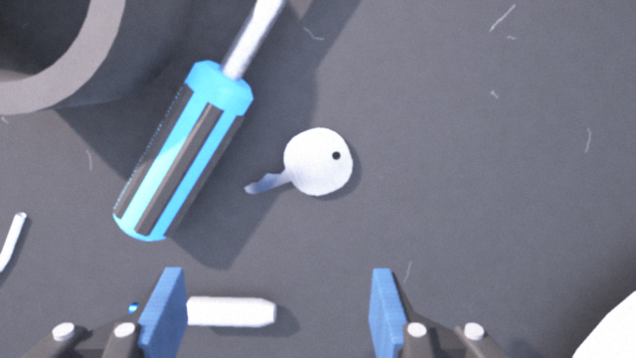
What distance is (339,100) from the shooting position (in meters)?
0.176

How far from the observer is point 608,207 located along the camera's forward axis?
17.6cm

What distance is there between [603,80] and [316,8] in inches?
4.52

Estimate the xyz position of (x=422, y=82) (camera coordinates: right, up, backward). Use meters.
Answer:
(0.042, 0.039, -0.170)

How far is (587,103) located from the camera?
166 millimetres

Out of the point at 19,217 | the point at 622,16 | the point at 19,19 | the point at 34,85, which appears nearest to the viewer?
the point at 34,85

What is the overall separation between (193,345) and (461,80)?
7.03 inches

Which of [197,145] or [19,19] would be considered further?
[19,19]

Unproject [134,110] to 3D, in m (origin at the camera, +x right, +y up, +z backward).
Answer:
(-0.080, 0.030, -0.185)

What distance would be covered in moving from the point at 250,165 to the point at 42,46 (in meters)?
0.103

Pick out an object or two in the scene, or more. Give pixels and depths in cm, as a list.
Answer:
- screwdriver [193, 134]: 15.7 cm
- key [311, 164]: 18.0 cm
- plug [229, 311]: 19.3 cm

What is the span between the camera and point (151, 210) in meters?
0.167

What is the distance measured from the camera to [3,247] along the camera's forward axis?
0.210 m

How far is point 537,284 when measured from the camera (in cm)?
18.8

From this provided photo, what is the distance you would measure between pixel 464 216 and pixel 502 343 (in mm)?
66

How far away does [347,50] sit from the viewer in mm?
170

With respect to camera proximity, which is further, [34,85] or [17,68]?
[17,68]

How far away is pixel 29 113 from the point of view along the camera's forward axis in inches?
7.50
